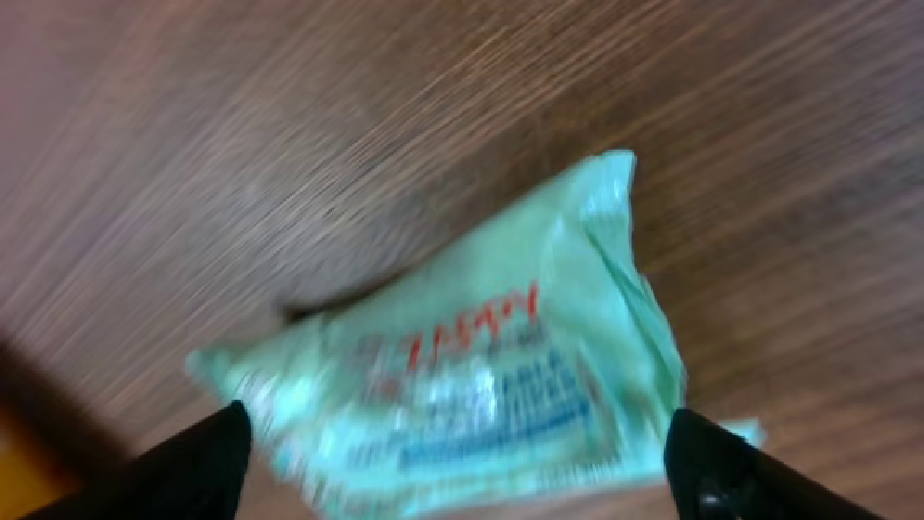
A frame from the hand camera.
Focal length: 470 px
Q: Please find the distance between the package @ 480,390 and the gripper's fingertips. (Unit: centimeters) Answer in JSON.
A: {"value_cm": 2.3}
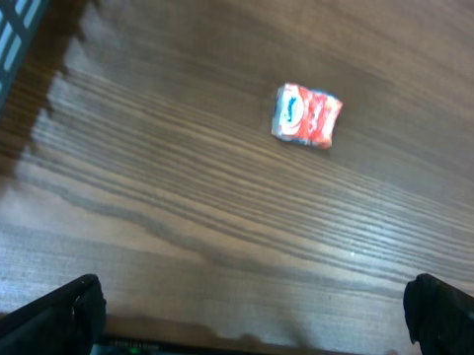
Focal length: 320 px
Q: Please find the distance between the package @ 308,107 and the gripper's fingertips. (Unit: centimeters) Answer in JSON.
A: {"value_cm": 26.8}
